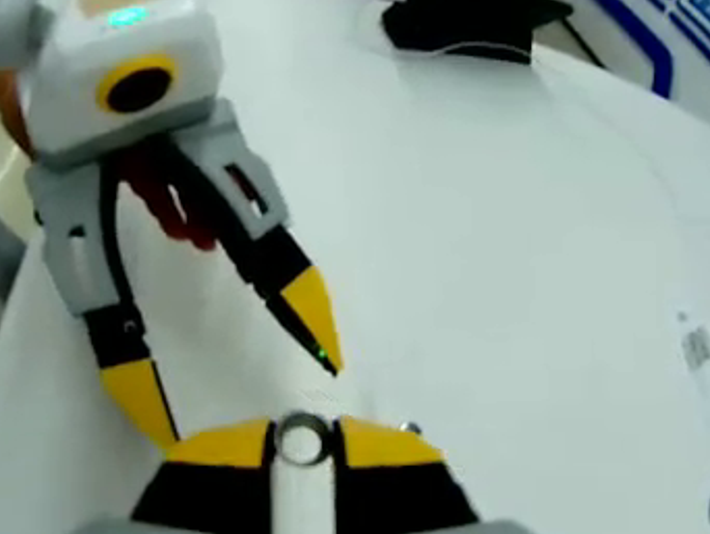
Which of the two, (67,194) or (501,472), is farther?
(501,472)

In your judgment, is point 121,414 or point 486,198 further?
point 486,198

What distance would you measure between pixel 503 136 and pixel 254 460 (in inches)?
17.02

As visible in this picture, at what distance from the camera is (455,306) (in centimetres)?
30.8

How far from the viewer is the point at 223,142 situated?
0.176 metres

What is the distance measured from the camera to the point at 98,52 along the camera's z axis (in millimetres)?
98

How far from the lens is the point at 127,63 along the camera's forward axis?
0.106 m

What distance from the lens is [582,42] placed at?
2.613 metres

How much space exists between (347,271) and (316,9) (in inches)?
15.00

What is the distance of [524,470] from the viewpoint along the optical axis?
0.840 feet

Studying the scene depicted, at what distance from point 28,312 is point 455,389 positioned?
0.280 m

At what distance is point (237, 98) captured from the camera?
1.189 ft

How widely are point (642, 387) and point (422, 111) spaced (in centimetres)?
34.0

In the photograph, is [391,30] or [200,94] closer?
[200,94]

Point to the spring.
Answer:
(304, 441)

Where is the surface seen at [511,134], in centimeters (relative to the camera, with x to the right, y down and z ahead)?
(17.5, -14.0, 44.3)

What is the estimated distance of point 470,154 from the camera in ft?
1.318

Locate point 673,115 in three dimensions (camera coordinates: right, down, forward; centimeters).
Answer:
(65.2, -27.3, 67.0)
